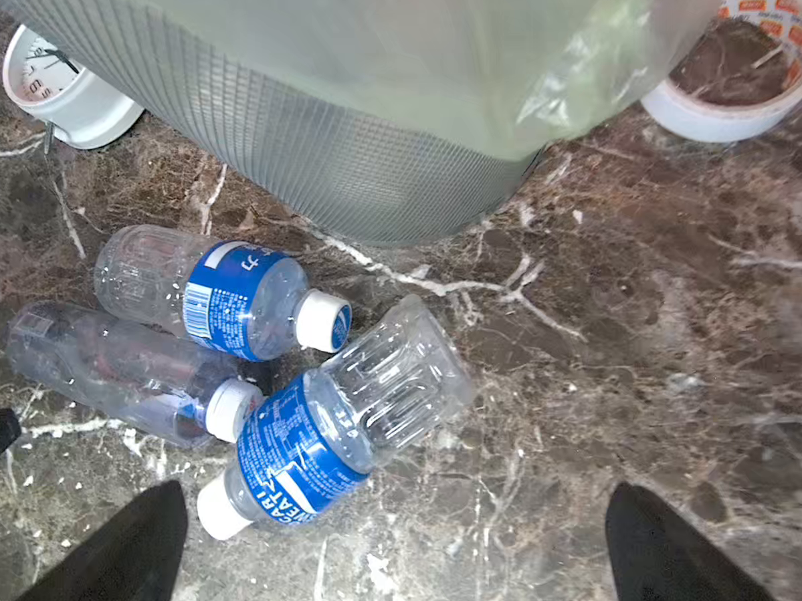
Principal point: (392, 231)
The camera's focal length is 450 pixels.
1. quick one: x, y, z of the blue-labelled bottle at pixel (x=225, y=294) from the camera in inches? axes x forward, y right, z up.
(9.9, -3.7, -0.9)
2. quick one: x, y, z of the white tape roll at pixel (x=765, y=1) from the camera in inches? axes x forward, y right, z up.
(10.5, 8.7, 5.5)
